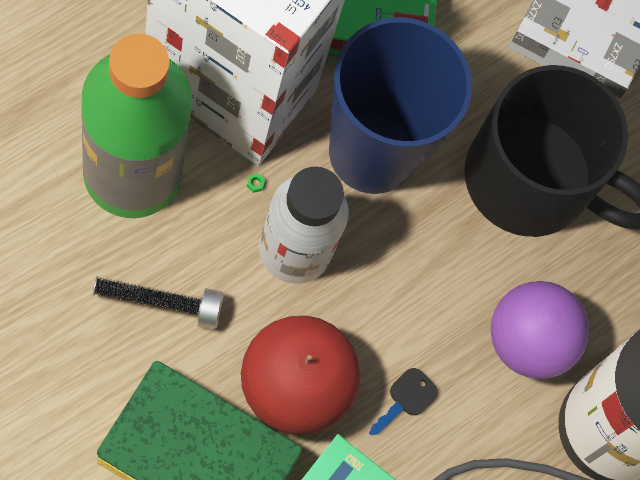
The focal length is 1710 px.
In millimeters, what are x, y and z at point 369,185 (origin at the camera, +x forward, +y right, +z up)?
(1017, 29, 32)

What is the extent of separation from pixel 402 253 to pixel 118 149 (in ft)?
0.671

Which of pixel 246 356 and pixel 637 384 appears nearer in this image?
pixel 637 384

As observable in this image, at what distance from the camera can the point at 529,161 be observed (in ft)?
3.449

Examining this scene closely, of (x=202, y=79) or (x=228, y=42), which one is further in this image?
(x=202, y=79)

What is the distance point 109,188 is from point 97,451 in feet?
0.488

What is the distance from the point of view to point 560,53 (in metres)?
1.052

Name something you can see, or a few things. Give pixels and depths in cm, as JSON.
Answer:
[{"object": "key", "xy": [408, 397], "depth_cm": 99.6}, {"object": "bottle", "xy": [135, 128], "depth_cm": 89.4}]

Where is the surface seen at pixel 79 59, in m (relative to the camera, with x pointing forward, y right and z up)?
(1.039, -0.146, 0.110)

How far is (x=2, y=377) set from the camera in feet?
3.194

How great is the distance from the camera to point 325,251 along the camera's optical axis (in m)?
0.961

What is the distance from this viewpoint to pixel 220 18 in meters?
0.889

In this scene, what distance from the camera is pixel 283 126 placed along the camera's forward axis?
1.020 metres

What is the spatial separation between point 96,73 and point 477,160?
0.242m

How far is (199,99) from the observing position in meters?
1.001

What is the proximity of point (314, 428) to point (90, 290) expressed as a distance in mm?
158

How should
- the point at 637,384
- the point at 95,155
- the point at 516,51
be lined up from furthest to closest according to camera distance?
the point at 516,51, the point at 95,155, the point at 637,384

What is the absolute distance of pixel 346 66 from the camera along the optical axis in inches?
37.86
